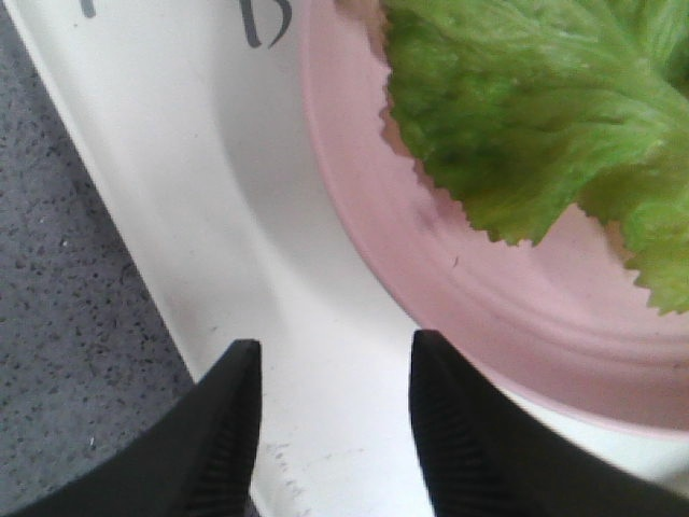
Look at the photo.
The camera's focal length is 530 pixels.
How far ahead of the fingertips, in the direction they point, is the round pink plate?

1 inch

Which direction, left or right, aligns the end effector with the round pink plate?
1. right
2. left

1

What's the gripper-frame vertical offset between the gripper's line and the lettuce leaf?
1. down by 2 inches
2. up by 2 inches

2

